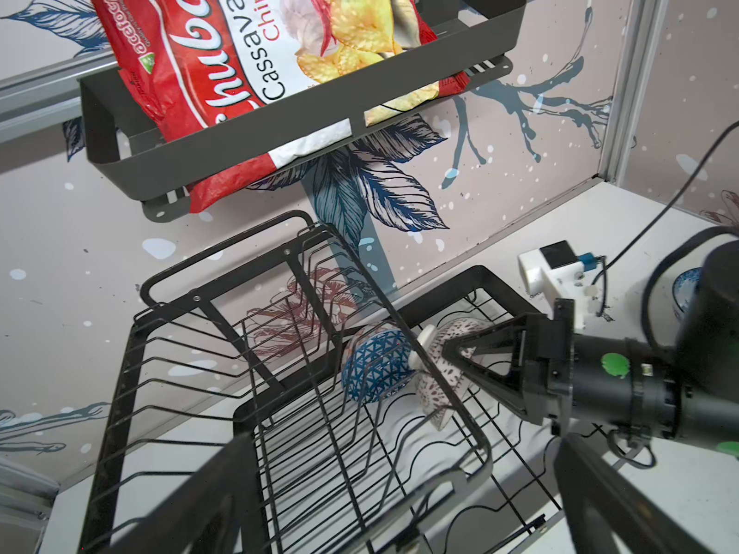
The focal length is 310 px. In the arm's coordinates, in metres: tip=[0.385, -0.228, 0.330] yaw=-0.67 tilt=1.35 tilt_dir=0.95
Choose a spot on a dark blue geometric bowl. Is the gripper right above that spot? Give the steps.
Dark blue geometric bowl: pixel (377, 370)
Where the gripper would land: (432, 520)
Error right in the image ≈ -0.079 m
Error up in the image ≈ 0.193 m
Image right, in the arm's axes = (cos(yaw), sin(yaw)) = (cos(-0.67), sin(-0.67)) = (0.784, -0.621)
Image up, in the arm's axes = (-sin(yaw), cos(yaw)) = (0.621, 0.784)
Move = error right × image right + error up × image up = -0.079 × (0.784, -0.621) + 0.193 × (0.621, 0.784) = (0.058, 0.200) m
New position = tip + move = (0.385, -0.228) + (0.058, 0.200) = (0.443, -0.028) m
Distance to move = √(0.058² + 0.200²) = 0.208 m
Lined up (within 0.02 m)? 0.208 ≥ 0.02, so no
